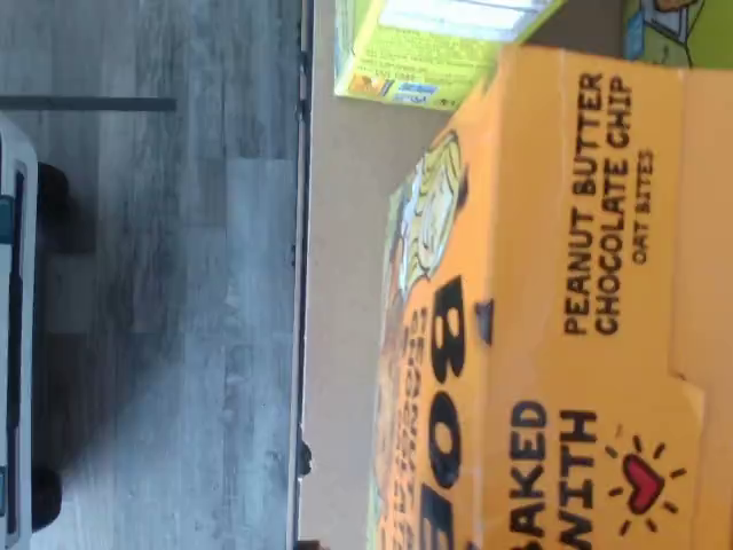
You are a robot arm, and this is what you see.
**Length of the straight line joining the spot at pixel (86,320) and the spot at pixel (590,75)? (Unit: mm)**
929

**Length of the straight line joining the spot at pixel (438,474) and the spot at pixel (8,45)? (Unit: mm)**
1039

**Length of the straight line joining the spot at pixel (67,124) and the spot at pixel (176,441)? (Unit: mm)**
460

**Do you think the spot at pixel (590,75) or the spot at pixel (8,45) is closer to the camera?**
spot at pixel (590,75)

